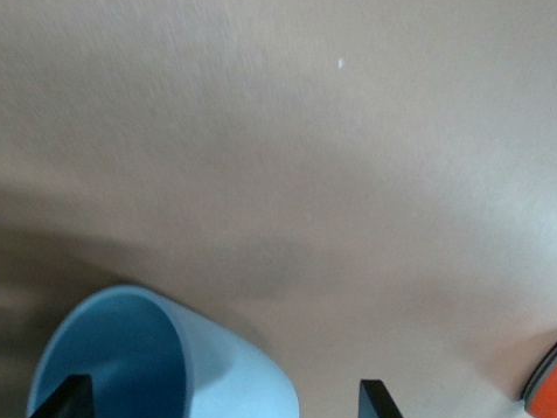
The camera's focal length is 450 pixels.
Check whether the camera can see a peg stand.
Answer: No.
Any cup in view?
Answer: Yes.
